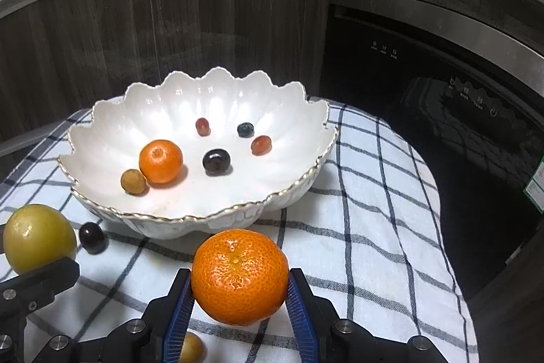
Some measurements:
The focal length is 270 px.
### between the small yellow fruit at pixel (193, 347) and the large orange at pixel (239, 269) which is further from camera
the small yellow fruit

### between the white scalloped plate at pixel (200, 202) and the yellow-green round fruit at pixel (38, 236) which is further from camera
the white scalloped plate

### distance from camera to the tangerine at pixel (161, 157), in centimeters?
25.3 centimeters

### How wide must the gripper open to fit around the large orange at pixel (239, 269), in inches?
1.6 inches

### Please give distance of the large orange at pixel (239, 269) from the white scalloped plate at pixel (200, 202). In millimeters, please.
156 millimeters

